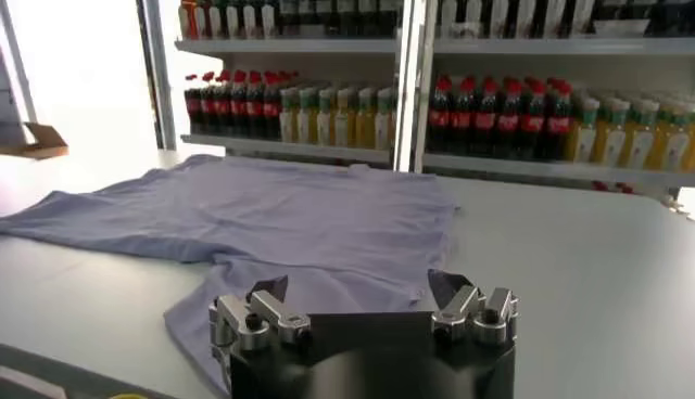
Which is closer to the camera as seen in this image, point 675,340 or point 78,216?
point 675,340

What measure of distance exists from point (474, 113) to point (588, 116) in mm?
214

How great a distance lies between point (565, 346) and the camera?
26.5cm

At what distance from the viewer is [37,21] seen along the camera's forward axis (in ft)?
6.197

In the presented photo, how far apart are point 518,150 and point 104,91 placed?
6.970ft

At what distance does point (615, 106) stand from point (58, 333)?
0.889 metres

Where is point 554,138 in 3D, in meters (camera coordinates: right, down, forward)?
(0.413, -0.134, 0.729)

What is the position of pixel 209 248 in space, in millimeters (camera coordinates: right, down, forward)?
(-145, 46, 365)

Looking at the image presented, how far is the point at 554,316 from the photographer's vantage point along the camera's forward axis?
0.292 m

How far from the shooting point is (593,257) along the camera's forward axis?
1.225ft

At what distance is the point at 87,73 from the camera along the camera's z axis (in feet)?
6.305

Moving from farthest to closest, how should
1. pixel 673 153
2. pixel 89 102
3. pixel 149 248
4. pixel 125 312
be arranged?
1. pixel 89 102
2. pixel 673 153
3. pixel 149 248
4. pixel 125 312

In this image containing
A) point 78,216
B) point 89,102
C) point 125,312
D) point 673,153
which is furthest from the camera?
point 89,102

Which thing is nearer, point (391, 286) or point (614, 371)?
point (614, 371)

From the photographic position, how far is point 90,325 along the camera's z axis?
0.278m

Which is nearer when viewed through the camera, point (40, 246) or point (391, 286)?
point (391, 286)

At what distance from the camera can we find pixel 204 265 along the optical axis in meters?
0.359

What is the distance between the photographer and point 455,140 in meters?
0.769

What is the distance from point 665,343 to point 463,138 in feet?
1.808

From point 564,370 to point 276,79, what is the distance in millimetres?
852

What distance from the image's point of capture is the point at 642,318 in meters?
0.293

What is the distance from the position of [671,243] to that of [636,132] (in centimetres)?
37.2

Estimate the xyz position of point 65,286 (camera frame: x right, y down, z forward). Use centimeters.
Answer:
(-25.5, 7.4, 31.9)
